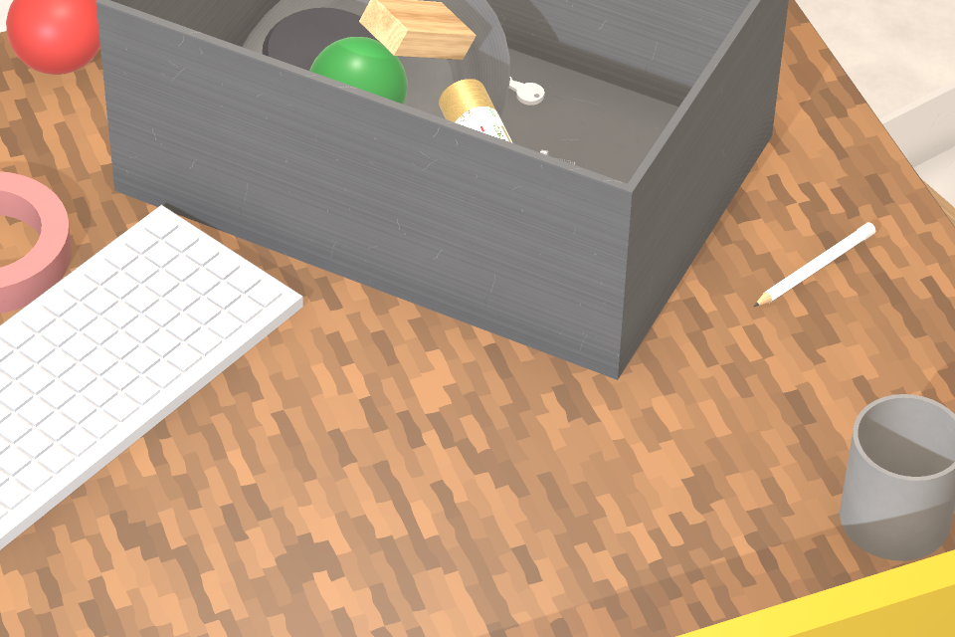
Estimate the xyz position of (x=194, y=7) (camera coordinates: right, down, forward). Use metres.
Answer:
(-0.195, -0.214, 2.058)

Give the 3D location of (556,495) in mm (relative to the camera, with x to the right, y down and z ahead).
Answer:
(50, 111, 1876)

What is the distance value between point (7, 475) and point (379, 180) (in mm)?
301

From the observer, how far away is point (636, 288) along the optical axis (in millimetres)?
1906

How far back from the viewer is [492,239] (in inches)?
75.10

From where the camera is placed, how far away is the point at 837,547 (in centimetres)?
185.1

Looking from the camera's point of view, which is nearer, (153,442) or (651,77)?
(153,442)

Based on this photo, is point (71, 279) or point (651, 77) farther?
point (651, 77)

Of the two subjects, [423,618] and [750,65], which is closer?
[423,618]

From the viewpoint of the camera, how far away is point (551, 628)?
5.919 ft

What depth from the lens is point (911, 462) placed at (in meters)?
1.876

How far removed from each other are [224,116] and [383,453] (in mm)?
246

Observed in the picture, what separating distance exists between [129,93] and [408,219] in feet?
0.684

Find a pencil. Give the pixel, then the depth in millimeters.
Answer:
[817, 264], 2007 millimeters

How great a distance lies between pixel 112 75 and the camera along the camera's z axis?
1973mm

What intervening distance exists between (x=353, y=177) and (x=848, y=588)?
543 mm

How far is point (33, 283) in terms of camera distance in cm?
197.0

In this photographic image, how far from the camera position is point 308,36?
2047 millimetres

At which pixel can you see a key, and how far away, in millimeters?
(527,92), 2122 millimeters
